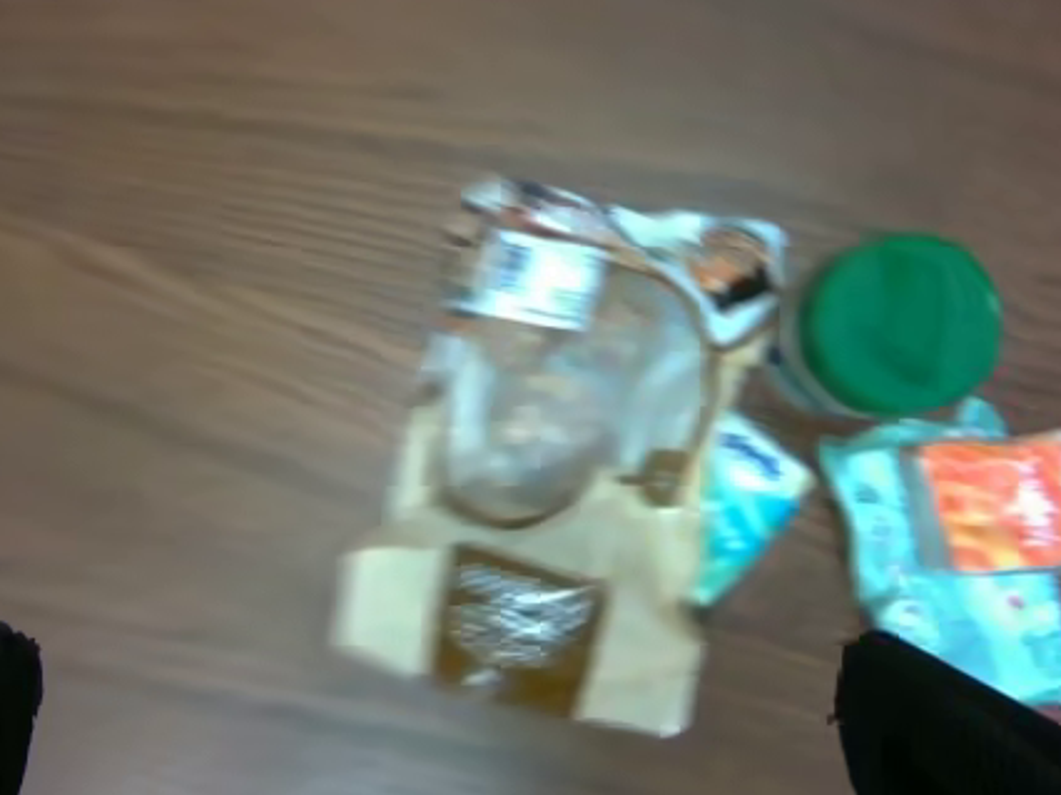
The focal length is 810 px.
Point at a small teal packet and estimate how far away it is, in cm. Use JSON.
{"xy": [738, 507], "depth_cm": 33.6}
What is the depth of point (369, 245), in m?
0.390
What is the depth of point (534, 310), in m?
0.354
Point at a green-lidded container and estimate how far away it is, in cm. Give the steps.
Pixel: (900, 322)
Opposite edges: (886, 235), (886, 417)
Size in the image = 417 - 235 = 182 px
Real size: about 6.4 cm
Distance from the camera = focal length * real size / size in the image = 810 * 6.4 / 182 = 28.5 cm
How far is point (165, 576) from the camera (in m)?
0.387
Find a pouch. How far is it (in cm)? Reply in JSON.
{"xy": [534, 514], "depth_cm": 34.4}
